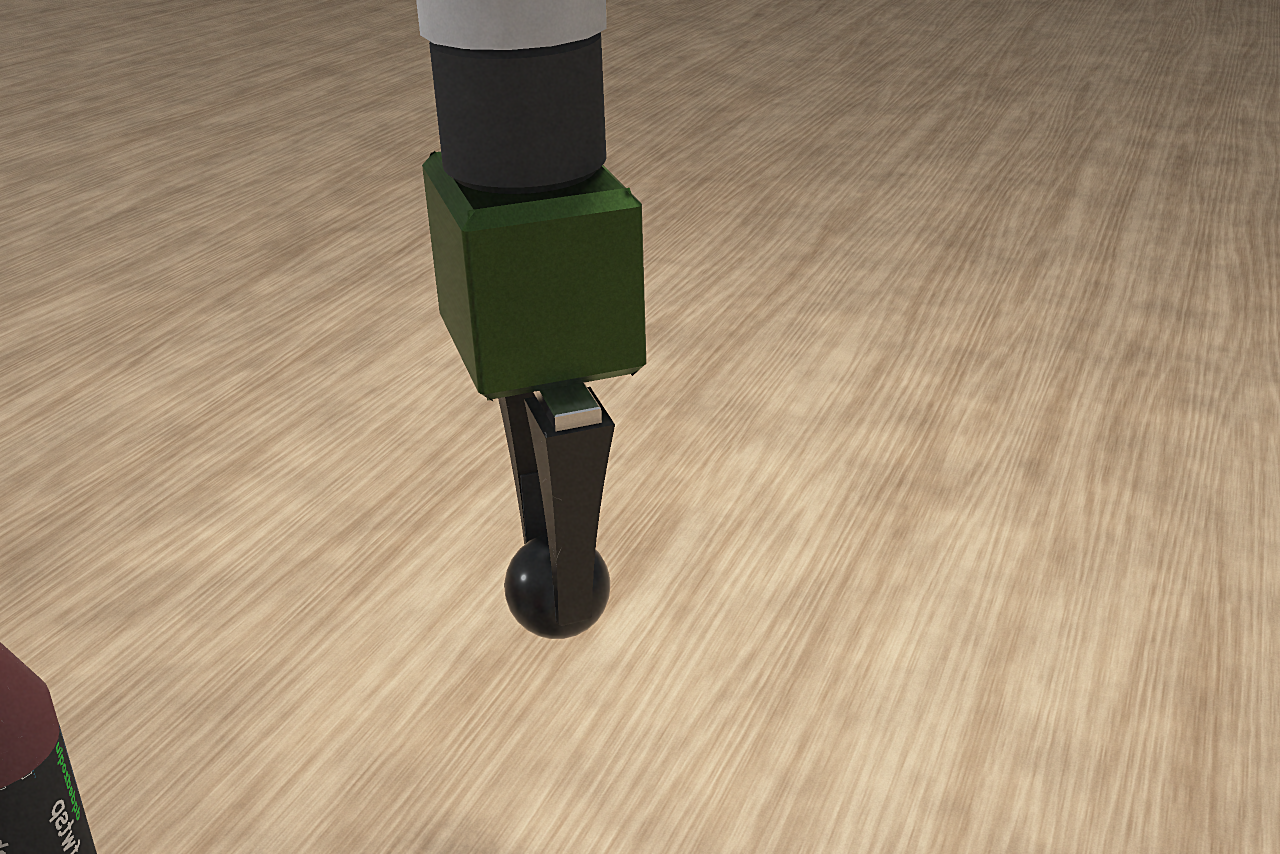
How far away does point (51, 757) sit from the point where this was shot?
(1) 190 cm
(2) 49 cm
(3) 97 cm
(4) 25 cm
2
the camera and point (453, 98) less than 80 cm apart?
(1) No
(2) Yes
2
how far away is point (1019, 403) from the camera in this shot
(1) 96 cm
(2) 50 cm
1
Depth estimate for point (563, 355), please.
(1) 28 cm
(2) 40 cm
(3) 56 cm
2
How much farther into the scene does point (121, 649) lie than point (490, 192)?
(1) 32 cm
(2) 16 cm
1
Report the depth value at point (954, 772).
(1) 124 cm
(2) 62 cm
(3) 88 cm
2
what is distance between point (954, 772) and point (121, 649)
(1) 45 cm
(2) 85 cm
1
